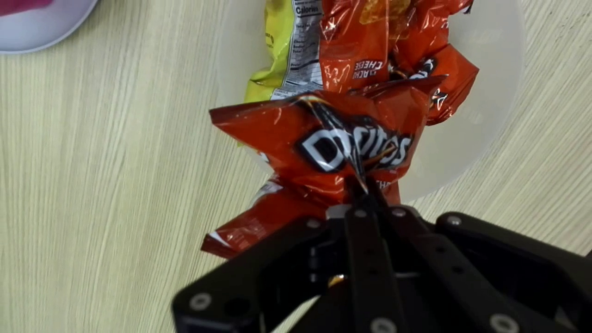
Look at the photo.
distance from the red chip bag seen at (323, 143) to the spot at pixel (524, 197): 29 centimeters
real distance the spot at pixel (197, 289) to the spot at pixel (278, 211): 7 centimeters
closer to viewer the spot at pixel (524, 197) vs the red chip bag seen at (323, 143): The red chip bag seen at (323, 143)
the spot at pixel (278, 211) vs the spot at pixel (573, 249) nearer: The spot at pixel (278, 211)
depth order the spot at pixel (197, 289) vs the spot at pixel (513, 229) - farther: The spot at pixel (513, 229)
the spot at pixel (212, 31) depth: 31 centimeters
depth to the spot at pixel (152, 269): 44 centimeters
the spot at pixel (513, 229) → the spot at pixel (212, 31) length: 36 centimeters
